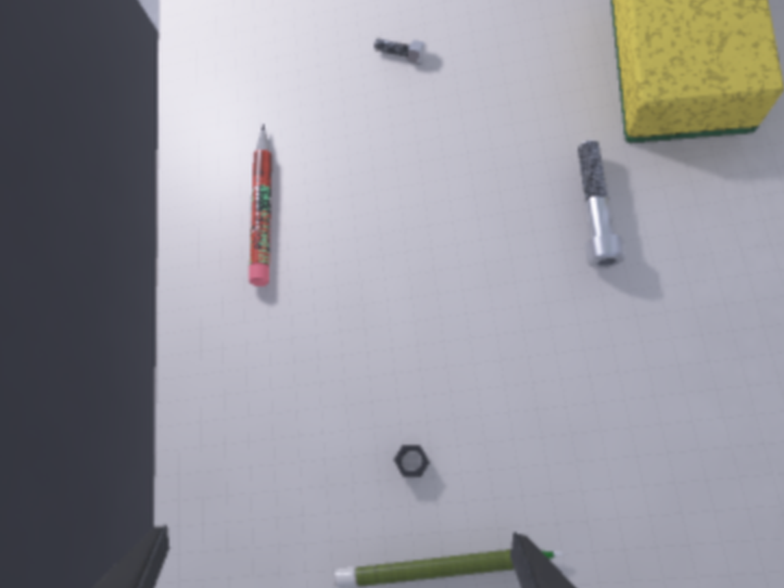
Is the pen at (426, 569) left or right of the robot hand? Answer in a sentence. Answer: To bring the tool in line with the pen at (426, 569), nudge it right.
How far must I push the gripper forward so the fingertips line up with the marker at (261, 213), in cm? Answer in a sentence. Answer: Counting only the direction the gripper points, the marker at (261, 213) is ahead of the jaw tips by 23.2cm.
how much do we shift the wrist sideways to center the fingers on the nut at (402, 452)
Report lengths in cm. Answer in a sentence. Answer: The off-center distance of the nut at (402, 452) from the gripper centerline is 3.1cm to the right.
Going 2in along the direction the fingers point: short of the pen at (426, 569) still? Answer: yes
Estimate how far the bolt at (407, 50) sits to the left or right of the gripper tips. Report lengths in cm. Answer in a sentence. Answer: The lateral shift required before the jaws line up with the bolt at (407, 50) is 3.8cm to the right.
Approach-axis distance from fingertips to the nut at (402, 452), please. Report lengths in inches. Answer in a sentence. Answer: The approach-axis offset between the TCP and the nut at (402, 452) is 5.2in.
